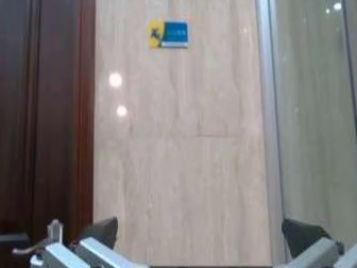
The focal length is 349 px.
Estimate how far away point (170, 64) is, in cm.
103.4
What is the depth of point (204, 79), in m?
1.04
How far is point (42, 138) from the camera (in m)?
1.03
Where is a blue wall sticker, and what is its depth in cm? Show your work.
Location: (169, 34)
Edge pixels: (150, 34), (188, 34)
Span in pixels = 188 - 150 = 38 px
Physical span ≈ 11.5 cm
Depth = focal length * physical span / span in pixels = 349 * 11.5 / 38 = 105.6 cm
